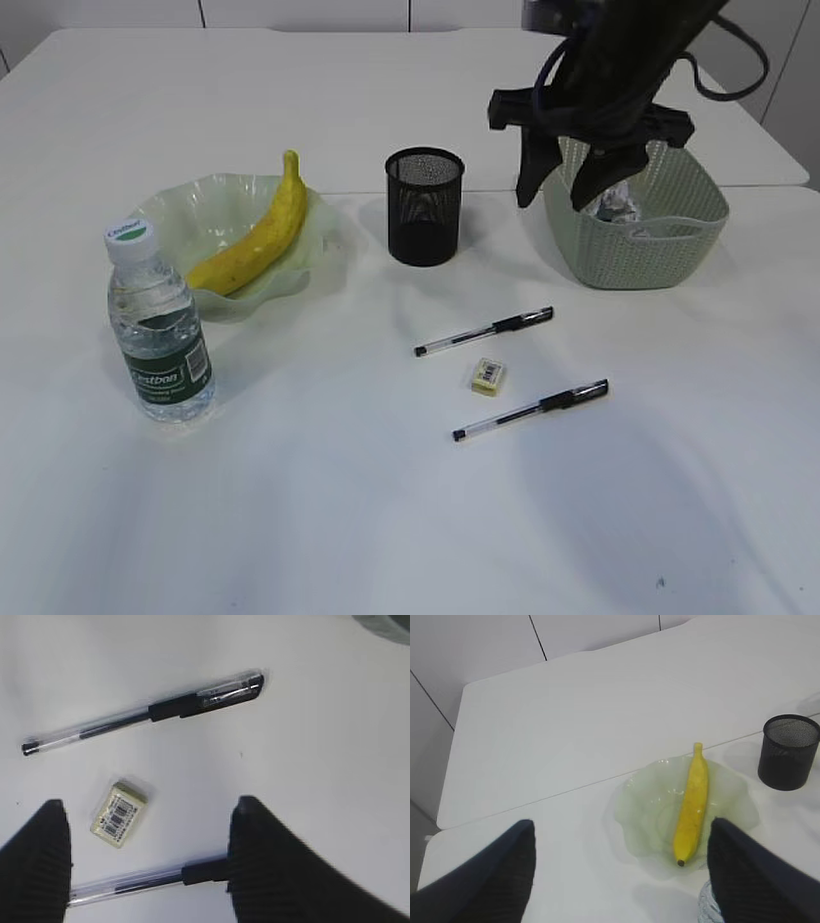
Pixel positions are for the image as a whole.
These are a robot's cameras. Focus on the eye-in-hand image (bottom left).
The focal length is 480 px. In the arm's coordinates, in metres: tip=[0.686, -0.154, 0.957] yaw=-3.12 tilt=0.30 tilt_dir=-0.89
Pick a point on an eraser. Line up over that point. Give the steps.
Eraser: at (120, 812)
Going straight down, the gripper lands at: (192, 703)
Gap right in the image ≈ -0.040 m
Gap up in the image ≈ -0.065 m
Image right, in the arm's axes = (cos(yaw), sin(yaw)) = (cos(-3.12), sin(-3.12)) = (-1.000, -0.022)
Image up, in the arm's axes = (-sin(yaw), cos(yaw)) = (0.022, -1.000)
Move = gap right × image right + gap up × image up = -0.040 × (-1.000, -0.022) + (-0.065) × (0.022, -1.000) = (0.039, 0.066) m
New position = tip + move = (0.686, -0.154) + (0.039, 0.066) = (0.725, -0.088) m
Distance to move = √(0.039² + 0.066²) = 0.077 m
Already lined up (within 0.02 m)? 0.077 ≥ 0.02, so no
